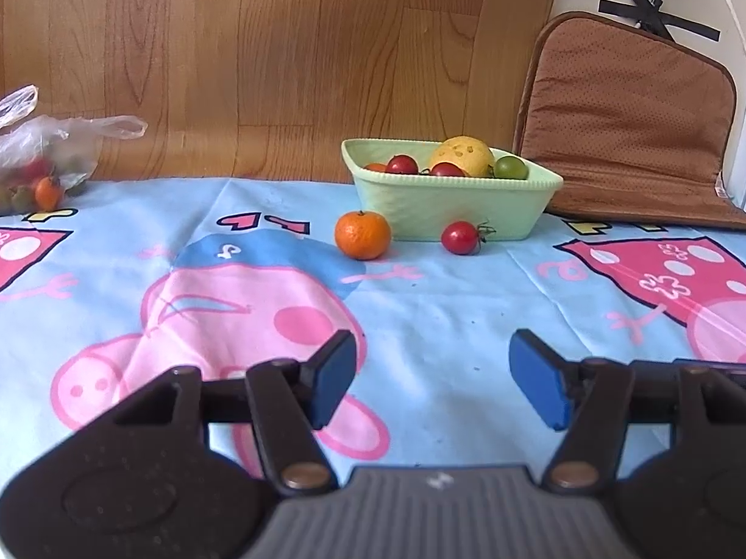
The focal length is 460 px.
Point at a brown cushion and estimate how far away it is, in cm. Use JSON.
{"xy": [629, 113], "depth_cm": 55.3}
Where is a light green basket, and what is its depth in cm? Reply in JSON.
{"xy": [416, 207], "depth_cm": 32.5}
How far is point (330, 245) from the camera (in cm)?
32.0
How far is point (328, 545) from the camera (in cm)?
4.3
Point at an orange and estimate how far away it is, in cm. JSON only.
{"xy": [362, 234], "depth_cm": 29.2}
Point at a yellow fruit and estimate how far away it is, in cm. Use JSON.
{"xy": [470, 154], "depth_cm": 42.7}
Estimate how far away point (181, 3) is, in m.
0.392
